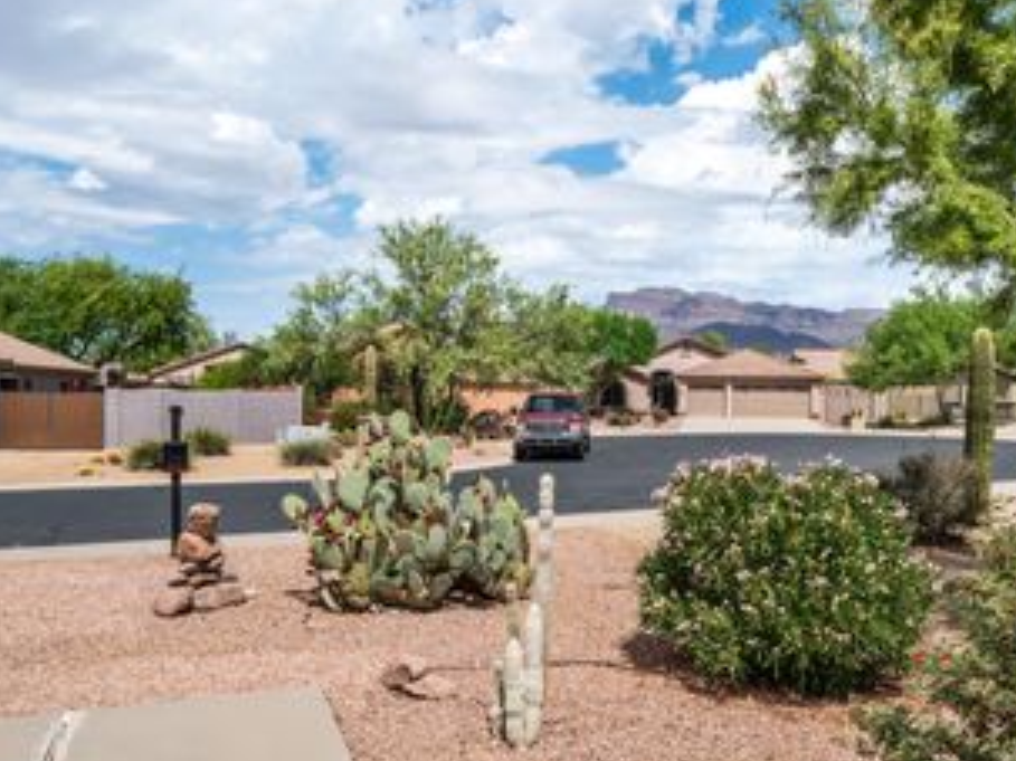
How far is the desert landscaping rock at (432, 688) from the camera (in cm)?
701.0
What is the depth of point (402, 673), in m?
7.13
